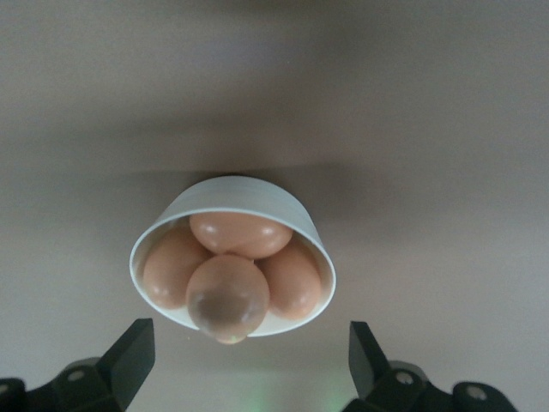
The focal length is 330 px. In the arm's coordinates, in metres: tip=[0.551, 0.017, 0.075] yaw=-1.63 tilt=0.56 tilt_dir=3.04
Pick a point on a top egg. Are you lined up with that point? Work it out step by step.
Top egg: pixel (227, 296)
Where the gripper would land: (255, 313)
Gap right in the picture: about -0.014 m
Gap up in the picture: about 0.013 m
Picture right, in the arm's axes = (cos(yaw), sin(yaw)) = (cos(-1.63), sin(-1.63)) = (-0.059, -0.998)
Picture up, in the arm's axes = (-sin(yaw), cos(yaw)) = (0.998, -0.059)
Move = gap right * picture right + gap up * picture up = -0.014 * (-0.059, -0.998) + 0.013 * (0.998, -0.059) = (0.014, 0.013) m
New position = tip + move = (0.551, 0.017) + (0.014, 0.013) = (0.565, 0.030) m
Distance to move = sqrt(0.014^2 + 0.013^2) = 0.019 m
Lined up (within 0.02 m)? 0.019 < 0.02, so yes
